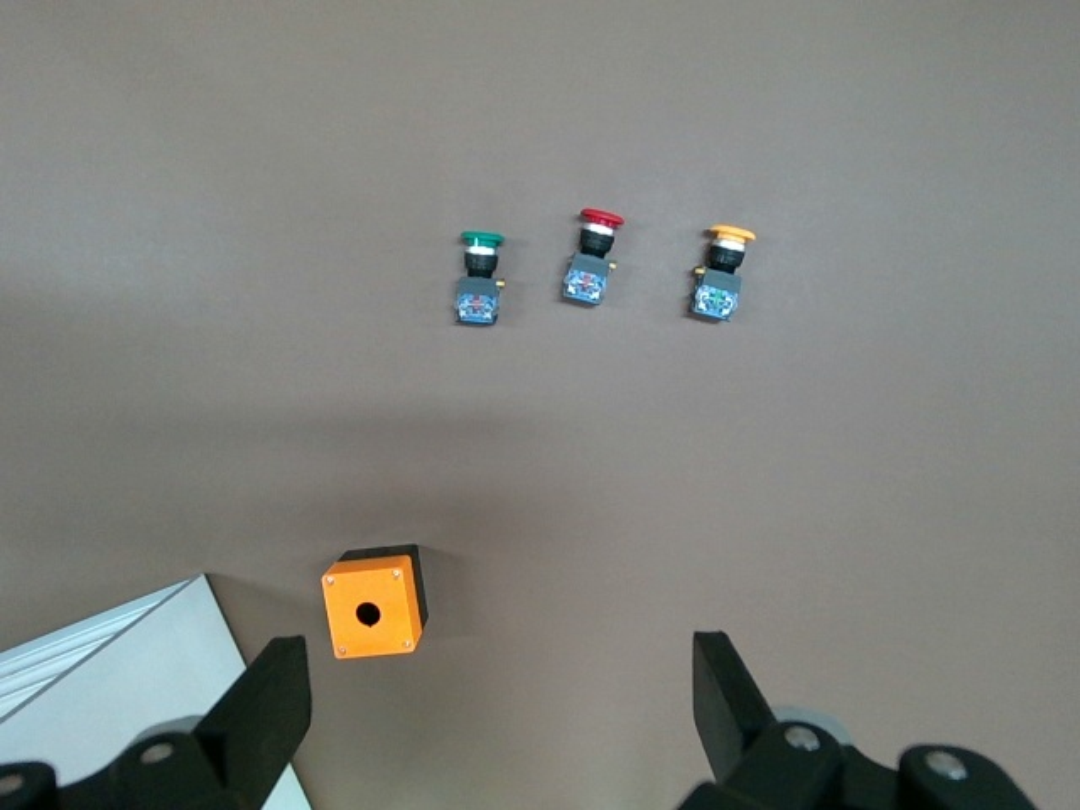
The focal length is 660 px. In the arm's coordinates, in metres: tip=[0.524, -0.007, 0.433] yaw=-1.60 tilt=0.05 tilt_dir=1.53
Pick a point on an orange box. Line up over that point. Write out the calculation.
Orange box: pixel (373, 589)
Going straight down, the gripper lands at: (554, 417)
Offset right in the picture ≈ -0.156 m
Offset up in the picture ≈ -0.143 m
Picture right, in the arm's axes = (cos(yaw), sin(yaw)) = (cos(-1.60), sin(-1.60)) = (-0.029, -1.000)
Picture up, in the arm's axes = (-sin(yaw), cos(yaw)) = (1.000, -0.029)
Move = offset right × picture right + offset up × picture up = -0.156 × (-0.029, -1.000) + (-0.143) × (1.000, -0.029) = (-0.138, 0.160) m
Goal = tip + move = (0.524, -0.007) + (-0.138, 0.160) = (0.386, 0.153) m
Length of the move = √((-0.138)² + 0.160²) = 0.211 m
Lined up before the move (within 0.02 m)? 0.211 ≥ 0.02, so no
